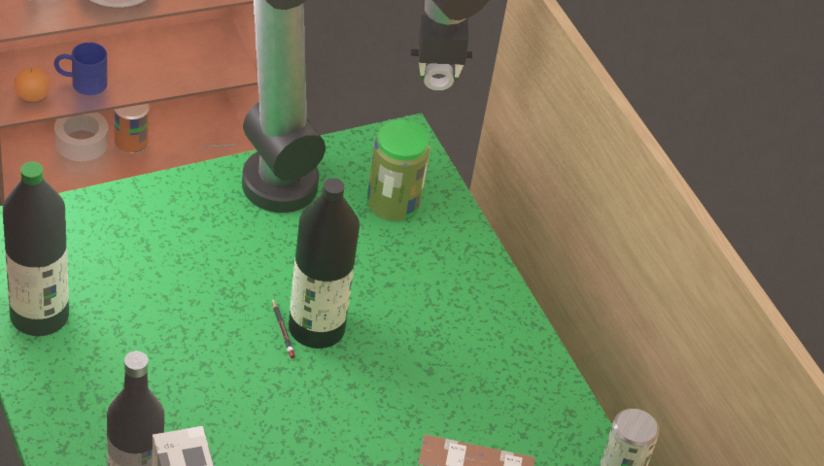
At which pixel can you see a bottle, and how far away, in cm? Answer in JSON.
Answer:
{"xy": [324, 268], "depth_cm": 262.0}

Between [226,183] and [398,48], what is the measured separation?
54.10 inches

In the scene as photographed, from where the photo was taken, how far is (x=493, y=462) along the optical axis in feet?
8.648

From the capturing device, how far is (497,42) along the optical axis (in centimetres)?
432.3

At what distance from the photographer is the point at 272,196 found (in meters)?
2.911

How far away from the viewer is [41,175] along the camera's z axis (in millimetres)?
2511

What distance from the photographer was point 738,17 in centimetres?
449.2

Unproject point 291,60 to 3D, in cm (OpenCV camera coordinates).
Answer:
(-18.1, -25.9, 271.8)

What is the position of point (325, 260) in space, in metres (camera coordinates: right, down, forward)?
(-0.125, 0.040, 2.608)

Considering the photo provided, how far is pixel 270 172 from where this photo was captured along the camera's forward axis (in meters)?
2.906

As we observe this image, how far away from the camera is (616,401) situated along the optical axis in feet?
9.850

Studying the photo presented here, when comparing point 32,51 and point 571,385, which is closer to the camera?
point 571,385

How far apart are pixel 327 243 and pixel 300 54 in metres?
0.321

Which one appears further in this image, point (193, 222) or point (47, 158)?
point (47, 158)

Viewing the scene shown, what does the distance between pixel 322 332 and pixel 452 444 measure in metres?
0.263

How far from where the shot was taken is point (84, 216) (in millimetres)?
2882

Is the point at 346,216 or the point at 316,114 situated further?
the point at 316,114

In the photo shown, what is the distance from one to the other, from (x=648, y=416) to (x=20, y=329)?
3.073 ft
